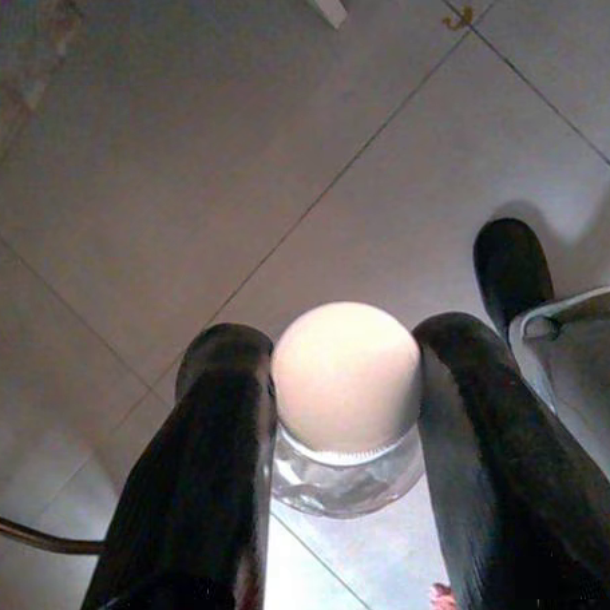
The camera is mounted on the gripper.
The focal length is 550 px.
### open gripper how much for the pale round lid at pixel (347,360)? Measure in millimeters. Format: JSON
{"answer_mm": 25}

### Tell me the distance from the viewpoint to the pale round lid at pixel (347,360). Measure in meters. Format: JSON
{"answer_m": 0.089}

